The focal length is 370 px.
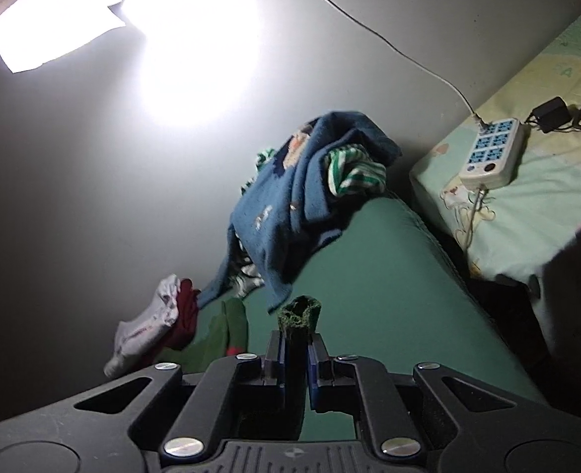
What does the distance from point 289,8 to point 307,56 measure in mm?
115

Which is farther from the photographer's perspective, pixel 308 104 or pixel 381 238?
pixel 308 104

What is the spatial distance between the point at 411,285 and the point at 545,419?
1.051 feet

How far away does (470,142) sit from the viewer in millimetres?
691

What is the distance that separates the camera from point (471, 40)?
70.9 cm

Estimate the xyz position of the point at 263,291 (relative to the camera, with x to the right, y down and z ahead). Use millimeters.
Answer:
(-45, 90, 607)

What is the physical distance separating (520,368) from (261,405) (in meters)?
0.244

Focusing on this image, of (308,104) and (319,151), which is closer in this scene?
(319,151)

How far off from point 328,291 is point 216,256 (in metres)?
0.474

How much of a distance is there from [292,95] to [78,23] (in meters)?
0.462

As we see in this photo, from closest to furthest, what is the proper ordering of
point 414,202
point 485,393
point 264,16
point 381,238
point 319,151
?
point 485,393 → point 381,238 → point 319,151 → point 264,16 → point 414,202

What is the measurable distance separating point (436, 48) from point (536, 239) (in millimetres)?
522

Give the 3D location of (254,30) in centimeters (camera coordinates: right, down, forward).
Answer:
(-7.6, -42.8, 68.3)

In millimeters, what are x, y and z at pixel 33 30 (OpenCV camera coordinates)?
(-398, -322, 400)

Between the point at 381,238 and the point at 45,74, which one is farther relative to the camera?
the point at 45,74

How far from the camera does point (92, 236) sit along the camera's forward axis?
842 millimetres

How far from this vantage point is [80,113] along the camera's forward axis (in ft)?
2.344

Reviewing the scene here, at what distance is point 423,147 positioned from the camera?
2.664 ft

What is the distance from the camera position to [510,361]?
0.782 feet

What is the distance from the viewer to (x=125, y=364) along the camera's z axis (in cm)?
73.1

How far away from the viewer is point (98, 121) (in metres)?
0.728

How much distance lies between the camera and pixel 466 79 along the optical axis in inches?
29.46

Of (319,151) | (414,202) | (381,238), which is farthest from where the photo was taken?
(414,202)
